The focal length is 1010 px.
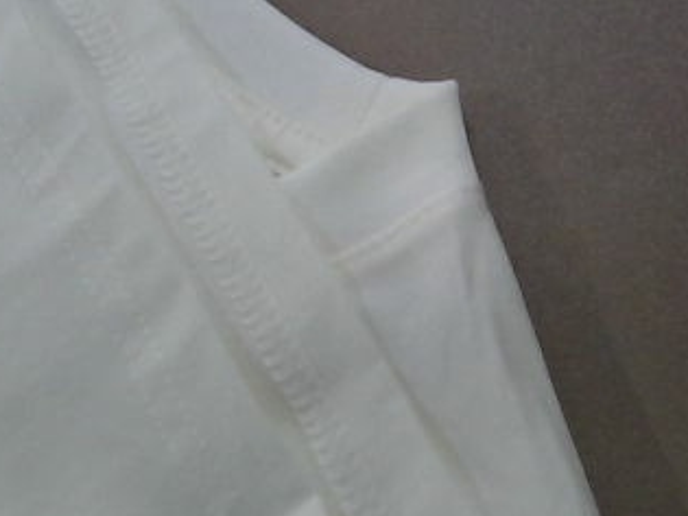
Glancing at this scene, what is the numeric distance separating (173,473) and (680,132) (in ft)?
0.366

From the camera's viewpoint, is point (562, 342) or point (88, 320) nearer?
point (562, 342)

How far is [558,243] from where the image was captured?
18.4 centimetres

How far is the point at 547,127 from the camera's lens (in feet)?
0.625

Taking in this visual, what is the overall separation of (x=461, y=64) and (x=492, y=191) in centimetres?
2.8

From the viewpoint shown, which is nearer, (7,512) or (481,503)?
(481,503)

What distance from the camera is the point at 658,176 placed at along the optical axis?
0.181 metres

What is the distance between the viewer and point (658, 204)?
18.0 cm

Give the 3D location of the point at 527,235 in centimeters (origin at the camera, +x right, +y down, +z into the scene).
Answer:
(3.4, -0.4, 18.6)

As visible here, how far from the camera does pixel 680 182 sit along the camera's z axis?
7.08 inches

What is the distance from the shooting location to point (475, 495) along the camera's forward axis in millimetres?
170

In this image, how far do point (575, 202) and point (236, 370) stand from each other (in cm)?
7.0

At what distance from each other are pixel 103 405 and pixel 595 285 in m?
0.094

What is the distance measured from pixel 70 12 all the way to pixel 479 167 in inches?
3.81

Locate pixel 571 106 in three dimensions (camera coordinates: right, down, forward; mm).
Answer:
(43, -29, 190)

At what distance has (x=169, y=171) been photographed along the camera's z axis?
0.669 feet

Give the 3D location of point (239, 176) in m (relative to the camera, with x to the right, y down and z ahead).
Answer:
(-0.020, -0.016, 0.198)

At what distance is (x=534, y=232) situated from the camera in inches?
7.31

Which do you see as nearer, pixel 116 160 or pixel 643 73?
pixel 643 73

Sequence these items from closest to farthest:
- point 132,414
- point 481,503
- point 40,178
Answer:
point 481,503 < point 132,414 < point 40,178

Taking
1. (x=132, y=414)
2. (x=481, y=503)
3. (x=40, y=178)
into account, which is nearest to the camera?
(x=481, y=503)

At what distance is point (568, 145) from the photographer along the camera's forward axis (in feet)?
0.617
